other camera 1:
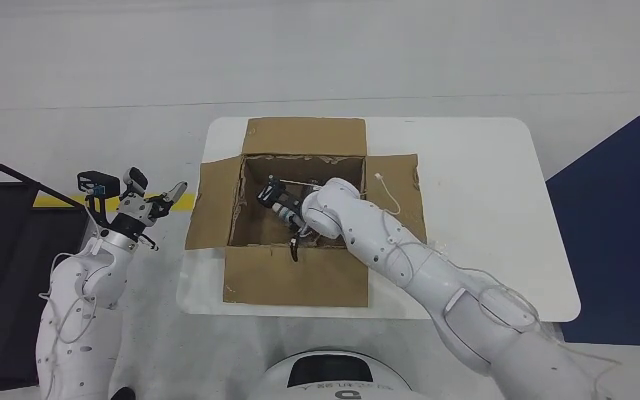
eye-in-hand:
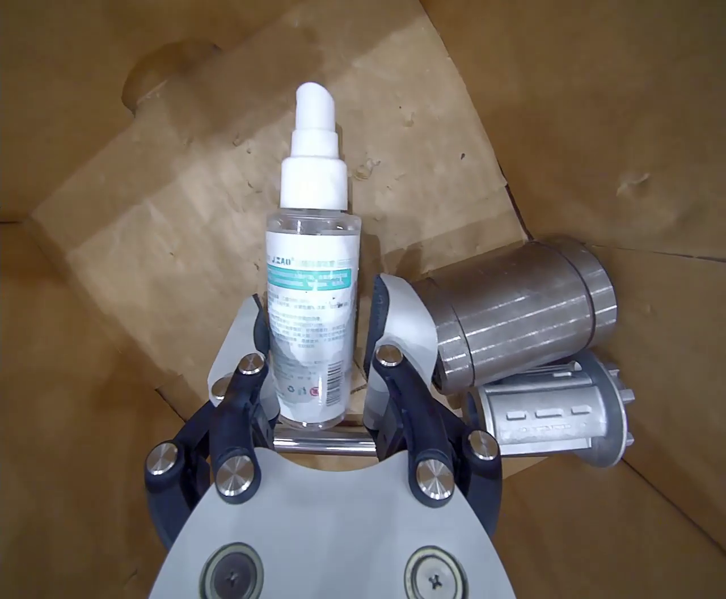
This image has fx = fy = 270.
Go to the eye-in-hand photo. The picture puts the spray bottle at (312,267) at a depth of 4 in.
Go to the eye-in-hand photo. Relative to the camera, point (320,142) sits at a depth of 4 in.
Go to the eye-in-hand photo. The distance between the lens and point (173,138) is 5 in.
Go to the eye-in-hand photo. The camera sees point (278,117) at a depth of 5 in.
